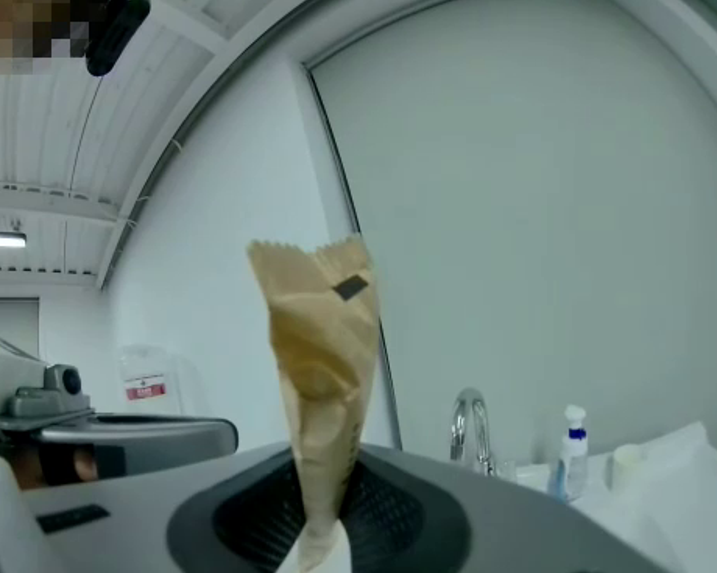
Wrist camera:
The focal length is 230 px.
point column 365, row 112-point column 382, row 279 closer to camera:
point column 382, row 279
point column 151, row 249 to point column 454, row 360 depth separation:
707 mm
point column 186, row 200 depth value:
1047 mm
